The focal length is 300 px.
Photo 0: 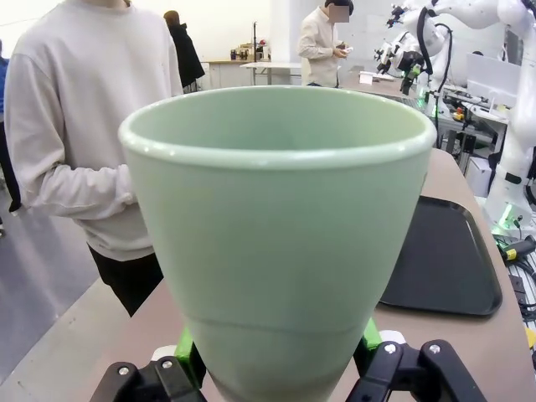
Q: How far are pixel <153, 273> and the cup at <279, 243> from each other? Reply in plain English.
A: Around 70.1 cm.
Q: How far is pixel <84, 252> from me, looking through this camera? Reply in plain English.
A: Looks like 176.0 cm.
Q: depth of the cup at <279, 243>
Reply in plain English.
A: The depth is 5.4 cm.
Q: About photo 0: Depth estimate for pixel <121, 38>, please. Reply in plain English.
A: Roughly 48.3 cm from the viewpoint.
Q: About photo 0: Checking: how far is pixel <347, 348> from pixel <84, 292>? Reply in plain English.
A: approx 182.6 cm
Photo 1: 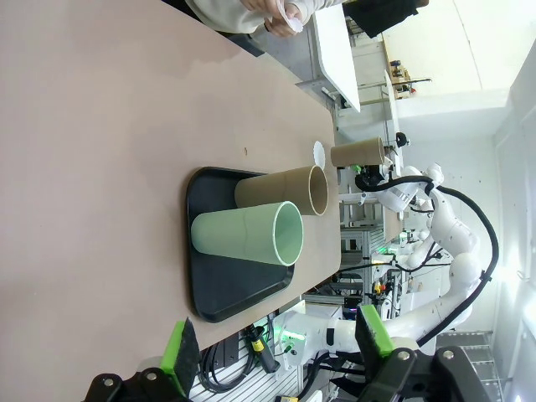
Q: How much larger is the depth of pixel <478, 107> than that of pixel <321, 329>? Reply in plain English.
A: Looks like 221.9 cm.
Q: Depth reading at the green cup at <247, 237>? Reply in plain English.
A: The camera is 39.6 cm from the green cup at <247, 237>.
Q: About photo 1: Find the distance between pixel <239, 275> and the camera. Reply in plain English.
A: It's 56.5 cm away.
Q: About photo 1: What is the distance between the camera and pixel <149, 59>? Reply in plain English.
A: About 40.1 cm from the camera.
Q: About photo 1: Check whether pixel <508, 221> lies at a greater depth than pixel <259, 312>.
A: yep
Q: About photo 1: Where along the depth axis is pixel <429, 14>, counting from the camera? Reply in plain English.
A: The depth is 371.2 cm.
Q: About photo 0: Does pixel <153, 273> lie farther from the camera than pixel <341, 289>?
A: yep
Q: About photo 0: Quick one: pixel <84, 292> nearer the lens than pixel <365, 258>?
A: nope
